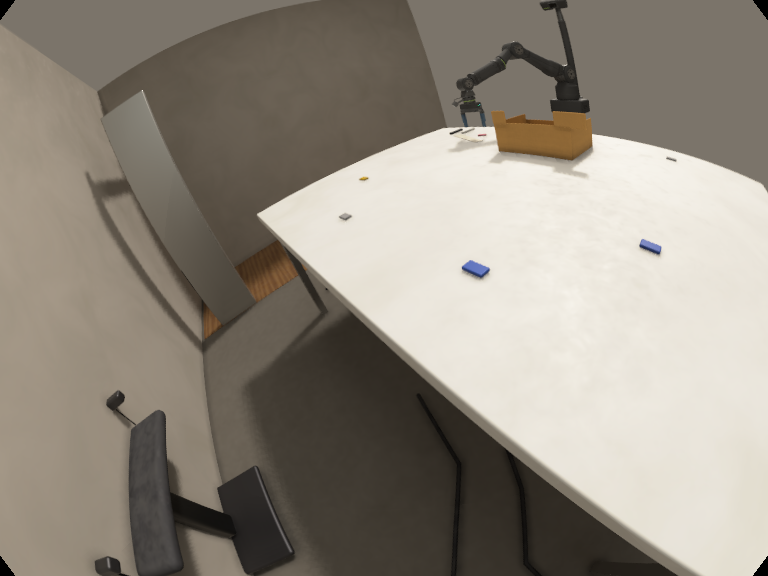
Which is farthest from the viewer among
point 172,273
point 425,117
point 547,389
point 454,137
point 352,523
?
point 425,117

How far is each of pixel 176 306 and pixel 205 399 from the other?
0.84m

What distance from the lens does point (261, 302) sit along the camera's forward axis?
206.8 cm

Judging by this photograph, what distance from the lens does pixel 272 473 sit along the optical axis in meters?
0.95

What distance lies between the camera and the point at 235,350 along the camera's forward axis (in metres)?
1.69

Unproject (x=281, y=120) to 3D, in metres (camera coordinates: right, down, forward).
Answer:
(-1.101, -1.799, 2.523)

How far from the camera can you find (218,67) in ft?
6.19

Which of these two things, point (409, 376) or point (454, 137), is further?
point (454, 137)

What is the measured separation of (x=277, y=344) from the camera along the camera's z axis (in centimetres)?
161.5

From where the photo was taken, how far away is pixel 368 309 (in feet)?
1.54

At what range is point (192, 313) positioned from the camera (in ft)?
6.73

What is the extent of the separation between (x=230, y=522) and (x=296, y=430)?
52.8cm

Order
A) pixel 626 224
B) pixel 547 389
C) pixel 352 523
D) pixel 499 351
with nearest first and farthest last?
1. pixel 547 389
2. pixel 499 351
3. pixel 626 224
4. pixel 352 523

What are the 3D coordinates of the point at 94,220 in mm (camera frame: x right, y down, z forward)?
(-1667, -389, 973)

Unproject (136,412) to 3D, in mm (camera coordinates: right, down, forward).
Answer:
(-965, 485, 721)

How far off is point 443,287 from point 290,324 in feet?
4.83

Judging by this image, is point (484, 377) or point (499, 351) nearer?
point (484, 377)

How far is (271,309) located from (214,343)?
1.767 feet

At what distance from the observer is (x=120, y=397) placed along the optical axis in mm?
609

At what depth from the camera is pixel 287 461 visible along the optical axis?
99.2 centimetres

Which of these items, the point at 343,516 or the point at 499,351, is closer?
the point at 499,351

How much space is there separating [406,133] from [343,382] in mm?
3348

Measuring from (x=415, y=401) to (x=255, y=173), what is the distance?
2.72 m
